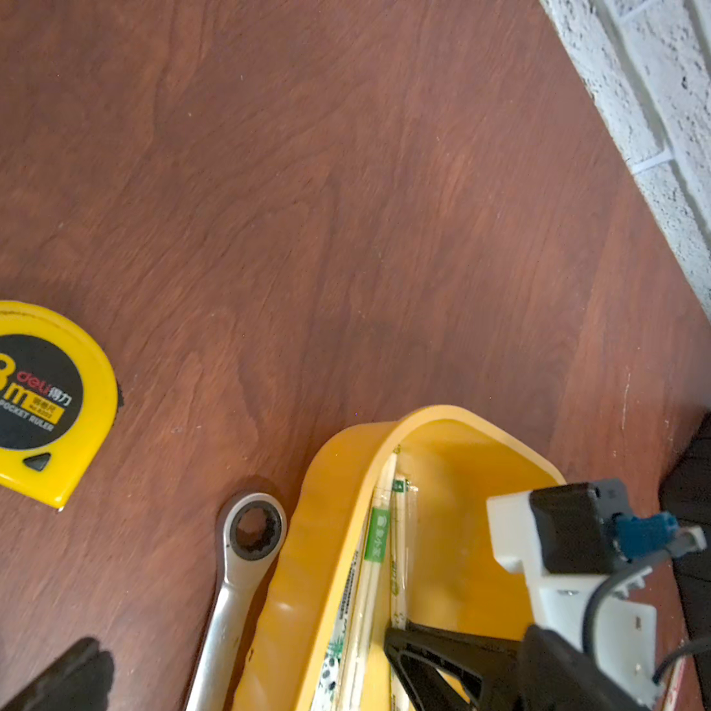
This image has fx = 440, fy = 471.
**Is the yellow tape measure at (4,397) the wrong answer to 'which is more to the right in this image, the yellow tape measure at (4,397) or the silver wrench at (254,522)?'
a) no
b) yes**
b)

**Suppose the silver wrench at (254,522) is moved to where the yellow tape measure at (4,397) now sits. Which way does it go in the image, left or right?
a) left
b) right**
a)

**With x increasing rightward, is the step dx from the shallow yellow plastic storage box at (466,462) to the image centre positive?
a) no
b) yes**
a)

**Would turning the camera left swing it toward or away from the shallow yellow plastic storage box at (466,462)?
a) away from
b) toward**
a)

